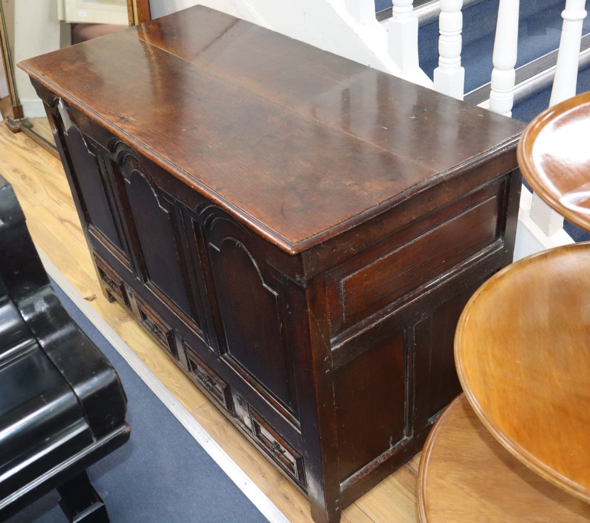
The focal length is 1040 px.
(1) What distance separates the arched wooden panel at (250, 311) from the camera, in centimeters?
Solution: The camera is 235.6 cm from the arched wooden panel at (250, 311).
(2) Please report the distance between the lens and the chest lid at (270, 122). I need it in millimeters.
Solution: About 2385 mm from the camera.
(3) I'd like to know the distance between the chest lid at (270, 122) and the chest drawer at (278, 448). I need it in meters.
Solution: The distance is about 0.808 m.
